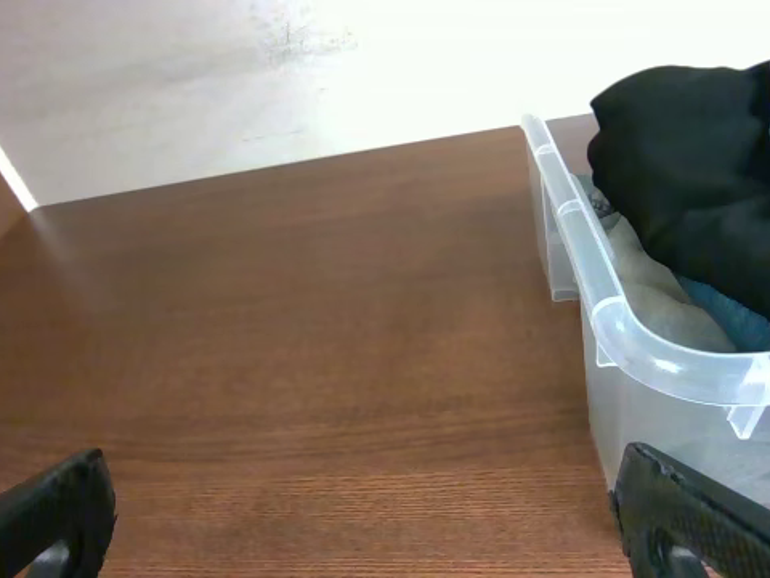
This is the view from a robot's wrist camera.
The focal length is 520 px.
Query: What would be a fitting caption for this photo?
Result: A clear plastic bin of fabric items sits at the right of a brown wooden surface.
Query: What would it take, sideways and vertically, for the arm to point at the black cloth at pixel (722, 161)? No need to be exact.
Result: Pointing the fingers straight at the black cloth at pixel (722, 161) calls for a shift of 0.17 m to the right and 0.02 m up.
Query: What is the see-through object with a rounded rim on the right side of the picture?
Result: It is a clear plastic storage bin.
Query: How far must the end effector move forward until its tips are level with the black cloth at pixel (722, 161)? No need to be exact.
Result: The fingertips would come level with the black cloth at pixel (722, 161) after a forward move of 0.18 m.
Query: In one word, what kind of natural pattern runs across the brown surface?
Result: Woodgrain
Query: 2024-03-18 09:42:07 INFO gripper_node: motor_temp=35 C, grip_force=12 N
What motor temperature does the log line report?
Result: 35 C
